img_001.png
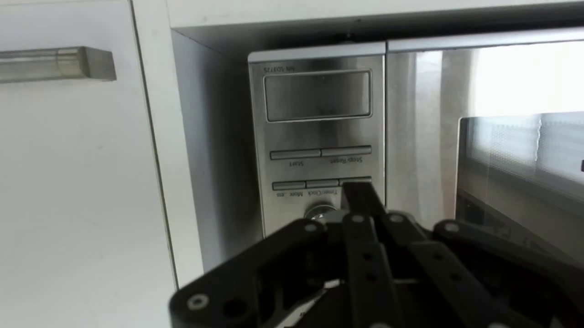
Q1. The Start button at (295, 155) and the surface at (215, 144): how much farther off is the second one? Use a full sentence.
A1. Relative to the Start button at (295, 155), the surface at (215, 144) is further back by 0.046 m.

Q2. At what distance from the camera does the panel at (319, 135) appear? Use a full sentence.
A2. Seen from the camera, the panel at (319, 135) lies at a depth of 0.219 m.

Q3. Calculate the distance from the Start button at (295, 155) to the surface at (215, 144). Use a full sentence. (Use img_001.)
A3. The distance separating the Start button at (295, 155) and the surface at (215, 144) is roughly 0.080 m.

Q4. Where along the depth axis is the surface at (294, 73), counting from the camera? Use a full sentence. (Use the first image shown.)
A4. The image puts the surface at (294, 73) at a depth of 0.210 m.

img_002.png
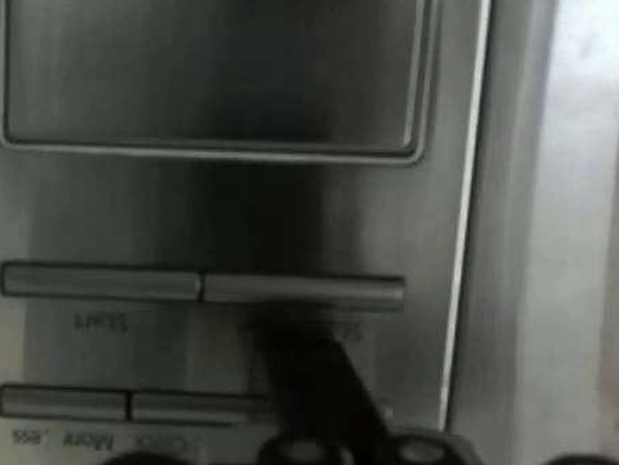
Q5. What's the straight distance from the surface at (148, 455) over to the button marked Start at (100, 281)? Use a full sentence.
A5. distance from the surface at (148, 455) to the button marked Start at (100, 281) is roughly 0.052 m

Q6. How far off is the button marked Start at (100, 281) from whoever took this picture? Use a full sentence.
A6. The distance from the camera to the button marked Start at (100, 281) is 0.165 m.

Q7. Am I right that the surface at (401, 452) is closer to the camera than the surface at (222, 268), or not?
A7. yes

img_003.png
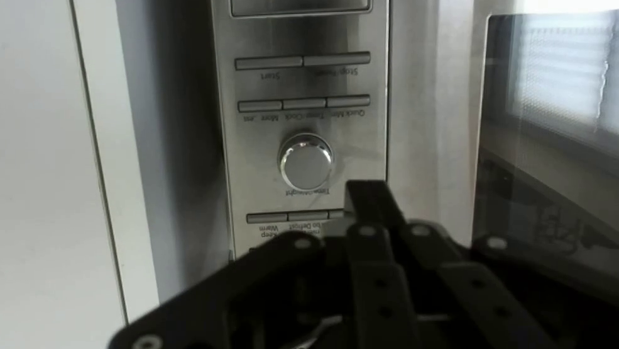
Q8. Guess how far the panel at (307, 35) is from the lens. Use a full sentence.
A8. The z-distance from the camera to the panel at (307, 35) is 0.223 m.

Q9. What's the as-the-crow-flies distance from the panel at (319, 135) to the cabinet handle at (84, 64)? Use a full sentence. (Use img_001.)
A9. The real-world distance between the panel at (319, 135) and the cabinet handle at (84, 64) is approximately 0.136 m.

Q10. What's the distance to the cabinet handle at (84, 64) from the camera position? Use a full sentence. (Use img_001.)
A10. The cabinet handle at (84, 64) has a depth from the camera of 0.170 m.

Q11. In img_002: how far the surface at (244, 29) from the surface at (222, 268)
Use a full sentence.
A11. The distance from the surface at (244, 29) to the surface at (222, 268) is 0.038 m.

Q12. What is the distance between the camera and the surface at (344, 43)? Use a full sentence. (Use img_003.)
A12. Measured from the camera, the surface at (344, 43) is 0.226 m away.

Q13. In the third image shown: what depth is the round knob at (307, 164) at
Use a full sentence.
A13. Relative to the camera, the round knob at (307, 164) sits at a depth of 0.237 m.

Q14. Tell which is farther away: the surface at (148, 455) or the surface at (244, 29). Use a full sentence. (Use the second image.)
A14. Of the surface at (148, 455) and the surface at (244, 29), the one sitting further away is the surface at (244, 29).

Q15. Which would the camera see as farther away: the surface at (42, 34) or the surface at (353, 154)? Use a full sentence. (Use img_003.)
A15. Of the surface at (42, 34) and the surface at (353, 154), the one sitting further away is the surface at (353, 154).

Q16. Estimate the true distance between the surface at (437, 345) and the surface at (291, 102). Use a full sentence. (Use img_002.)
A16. distance from the surface at (437, 345) to the surface at (291, 102) is roughly 0.047 m

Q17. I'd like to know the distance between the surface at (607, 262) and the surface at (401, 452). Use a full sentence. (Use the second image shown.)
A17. The surface at (607, 262) and the surface at (401, 452) are 0.064 m apart.

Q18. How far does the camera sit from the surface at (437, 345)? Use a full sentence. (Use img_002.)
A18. The camera is separated from the surface at (437, 345) by 0.176 m.

